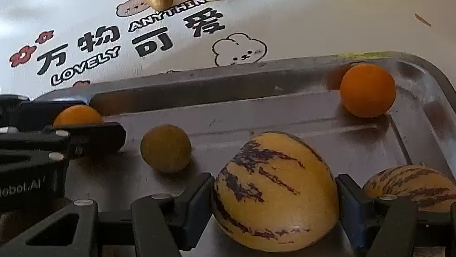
If a level laser beam moves downward across the image from its top, which of the striped pepino melon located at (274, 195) or the orange fruit located at (368, 86) does it cross first? -> The orange fruit
Scanning the photo bottom row first and moving up, which gets encountered later, the orange fruit located at (368, 86) or the striped pepino melon? -> The orange fruit
If objects are stored in an array ordered by image column, with index 0 at the left, which gets the last index: the striped pepino melon or the orange fruit located at (368, 86)? -> The orange fruit
Is pulling the orange fruit located at (368, 86) to the right in the photo a way to move it away from the striped pepino melon? -> Yes
If this scene were split into depth-ordered layers for compositing, would the layer for the orange fruit located at (368, 86) sit above the layer for the striped pepino melon? -> No
